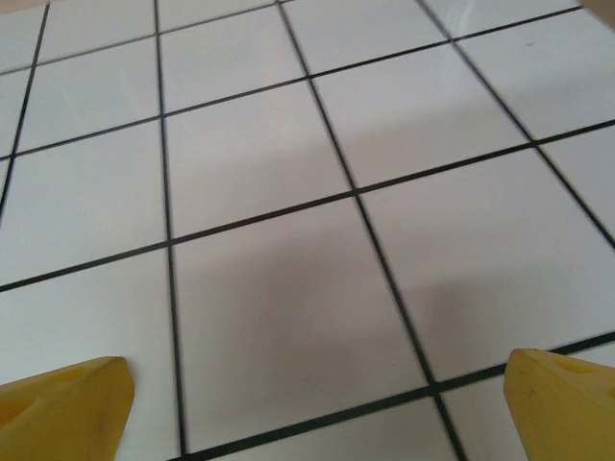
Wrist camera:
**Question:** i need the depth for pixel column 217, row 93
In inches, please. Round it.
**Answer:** 10 in or so.

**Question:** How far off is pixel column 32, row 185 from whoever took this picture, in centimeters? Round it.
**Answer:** I'd estimate 23 cm.

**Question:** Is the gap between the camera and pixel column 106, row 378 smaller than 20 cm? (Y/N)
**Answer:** Y.

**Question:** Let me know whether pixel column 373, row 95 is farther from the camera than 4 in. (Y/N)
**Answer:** Y.

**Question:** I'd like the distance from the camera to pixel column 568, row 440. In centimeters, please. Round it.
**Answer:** 7 cm, roughly.

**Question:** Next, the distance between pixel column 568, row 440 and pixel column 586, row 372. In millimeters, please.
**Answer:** Best guess: 13 mm.

